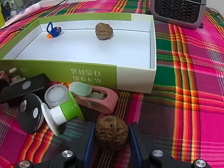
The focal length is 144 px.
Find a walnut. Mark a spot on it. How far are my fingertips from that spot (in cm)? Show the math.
Where the fingertips would meet: at (111, 129), depth: about 12.9 cm
Walnut: at (111, 133), depth: about 10.6 cm
Ahead = object depth - fingertip depth = 10.6 - 12.9 = -2.3 cm
Right of the fingertips: about 0.0 cm
Down from the fingertips: about -0.3 cm
Distance = sqrt(ahead^2 + right^2 + down^2) = sqrt((-2.3)^2 + 0.0^2 + (-0.3)^2) = 2.3 cm
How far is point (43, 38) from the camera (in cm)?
25.7
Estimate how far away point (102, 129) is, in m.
0.109
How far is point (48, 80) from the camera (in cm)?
17.2
